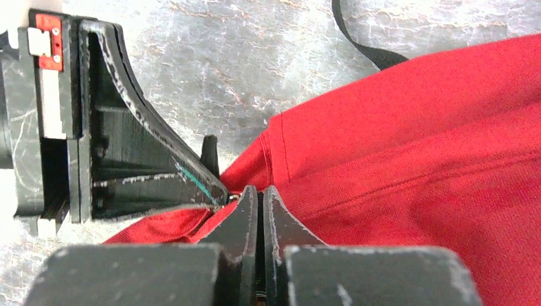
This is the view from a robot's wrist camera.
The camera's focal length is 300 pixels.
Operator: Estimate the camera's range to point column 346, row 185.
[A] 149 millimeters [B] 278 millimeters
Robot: A
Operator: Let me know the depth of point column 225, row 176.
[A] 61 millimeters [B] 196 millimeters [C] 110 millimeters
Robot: B
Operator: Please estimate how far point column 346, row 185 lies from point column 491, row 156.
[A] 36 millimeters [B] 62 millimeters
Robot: B
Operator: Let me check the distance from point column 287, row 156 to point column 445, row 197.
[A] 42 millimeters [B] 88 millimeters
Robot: B
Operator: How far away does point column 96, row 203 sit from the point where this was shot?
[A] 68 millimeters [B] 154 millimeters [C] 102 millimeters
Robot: B
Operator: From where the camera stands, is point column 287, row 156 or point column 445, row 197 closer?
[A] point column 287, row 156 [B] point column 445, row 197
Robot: B
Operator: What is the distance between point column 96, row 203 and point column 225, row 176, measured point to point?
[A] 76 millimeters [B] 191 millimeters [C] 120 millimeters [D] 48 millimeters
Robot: A
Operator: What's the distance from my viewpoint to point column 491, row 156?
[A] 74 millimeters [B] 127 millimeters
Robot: B
